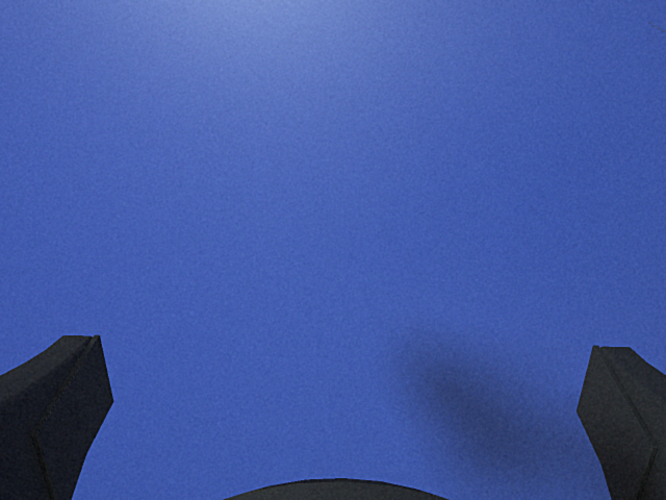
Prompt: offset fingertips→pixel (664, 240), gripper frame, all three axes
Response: 9.3 centimetres to the right, 0.2 centimetres up, 6.0 centimetres forward

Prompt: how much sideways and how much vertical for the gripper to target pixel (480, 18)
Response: 3.8 centimetres to the right, 6.0 centimetres up

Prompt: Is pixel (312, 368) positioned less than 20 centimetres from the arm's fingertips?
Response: yes

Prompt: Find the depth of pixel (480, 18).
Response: around 17.5 centimetres

